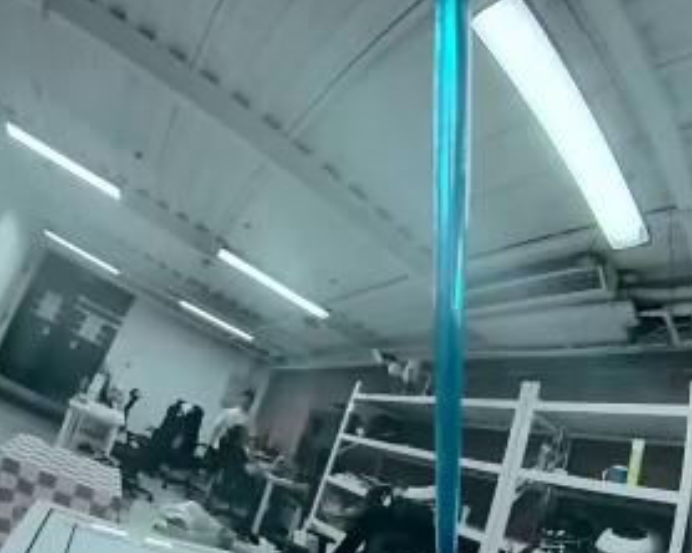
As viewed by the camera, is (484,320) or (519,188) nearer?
(519,188)

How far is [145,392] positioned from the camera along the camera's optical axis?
5.799m

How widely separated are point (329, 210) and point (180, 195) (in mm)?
1903

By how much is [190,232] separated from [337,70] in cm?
280.3

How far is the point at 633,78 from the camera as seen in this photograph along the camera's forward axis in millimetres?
1177

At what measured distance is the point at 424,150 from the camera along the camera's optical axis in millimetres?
2253

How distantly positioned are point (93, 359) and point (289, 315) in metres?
3.424

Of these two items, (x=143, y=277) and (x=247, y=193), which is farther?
(x=143, y=277)

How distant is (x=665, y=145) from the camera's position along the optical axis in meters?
1.279

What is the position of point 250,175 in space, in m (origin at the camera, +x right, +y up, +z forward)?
(-0.772, 0.818, 3.163)

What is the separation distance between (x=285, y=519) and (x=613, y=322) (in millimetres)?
4529

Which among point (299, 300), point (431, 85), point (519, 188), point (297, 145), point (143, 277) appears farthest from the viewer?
point (143, 277)

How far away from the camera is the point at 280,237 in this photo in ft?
12.506

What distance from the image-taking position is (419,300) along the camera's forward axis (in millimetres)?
3710

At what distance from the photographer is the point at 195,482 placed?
195.10 inches

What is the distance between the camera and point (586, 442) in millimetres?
2080

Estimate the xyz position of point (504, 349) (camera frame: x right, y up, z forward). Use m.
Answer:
(1.411, -0.623, 3.135)
